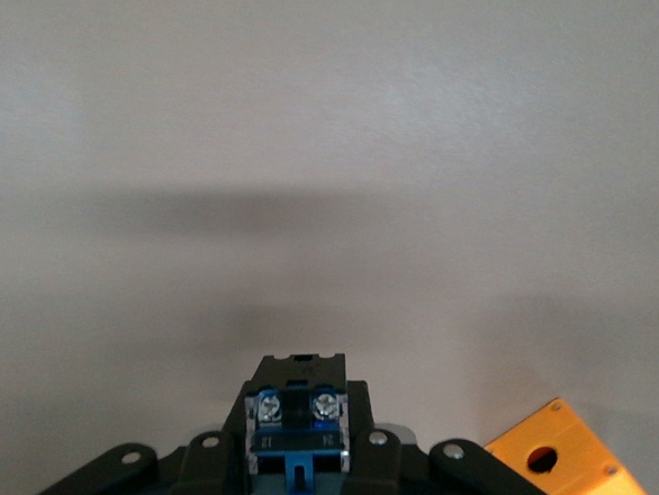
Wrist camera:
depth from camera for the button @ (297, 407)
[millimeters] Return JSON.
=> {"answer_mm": 128}
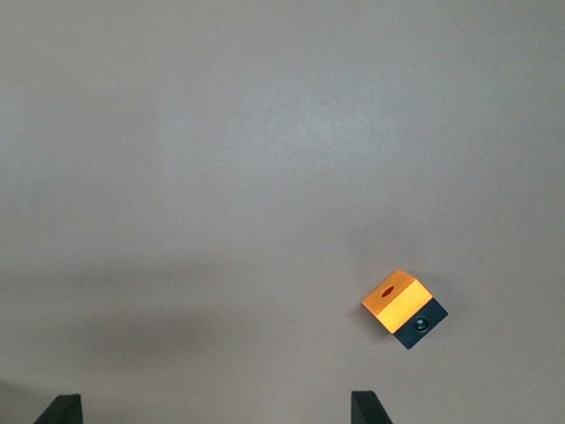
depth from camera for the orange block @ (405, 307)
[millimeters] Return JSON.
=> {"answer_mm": 593}
